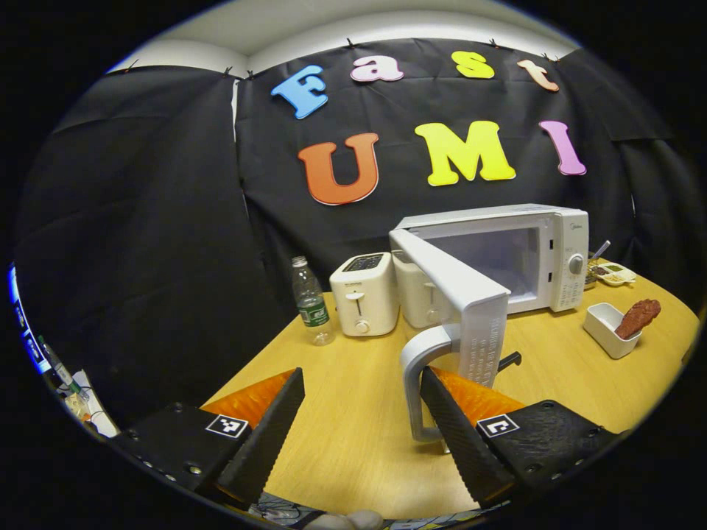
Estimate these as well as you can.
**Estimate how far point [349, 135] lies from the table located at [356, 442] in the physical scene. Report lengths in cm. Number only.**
96.5

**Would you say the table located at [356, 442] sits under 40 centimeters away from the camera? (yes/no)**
Yes

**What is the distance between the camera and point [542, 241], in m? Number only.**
0.343

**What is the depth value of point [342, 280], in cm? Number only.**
46.0

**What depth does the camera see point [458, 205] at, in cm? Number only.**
73.6

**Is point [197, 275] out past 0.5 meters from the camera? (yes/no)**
Yes

